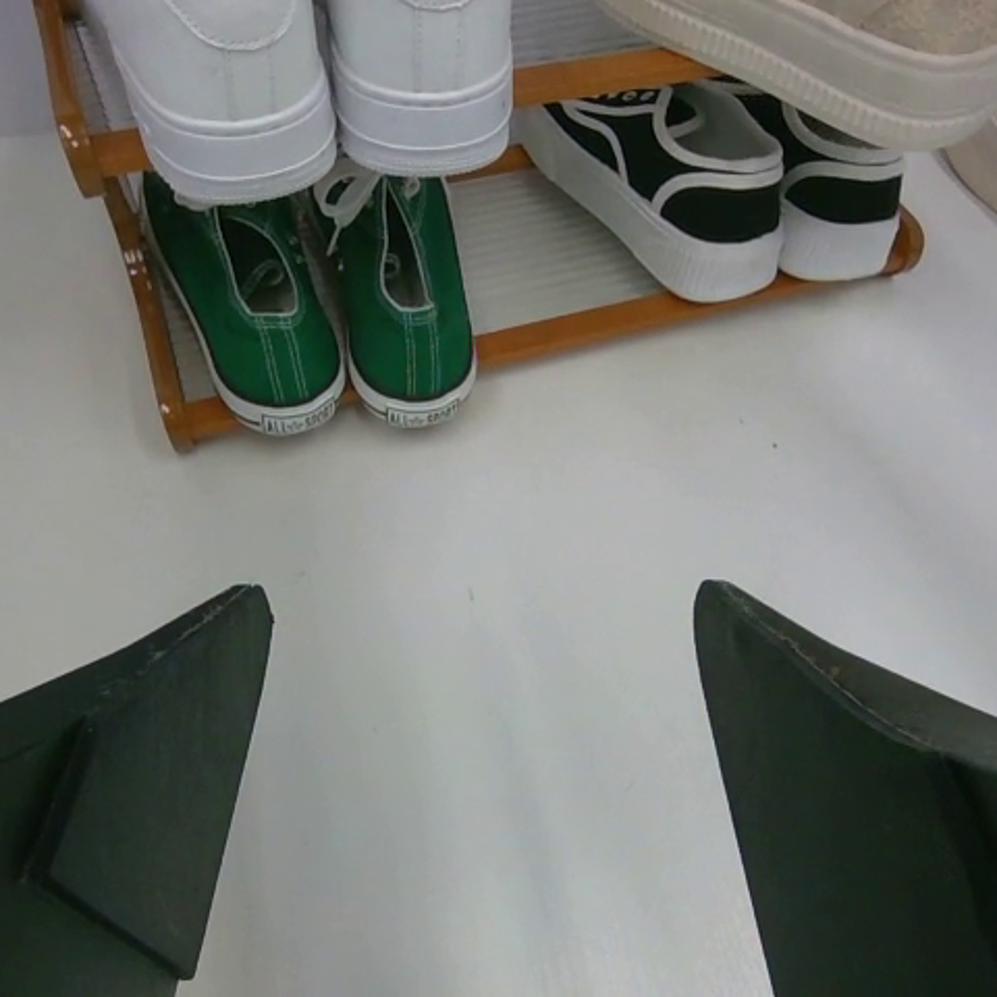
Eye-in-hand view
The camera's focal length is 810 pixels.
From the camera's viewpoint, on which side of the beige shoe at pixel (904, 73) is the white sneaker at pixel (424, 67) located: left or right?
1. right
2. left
2
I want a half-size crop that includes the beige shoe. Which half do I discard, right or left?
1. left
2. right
1
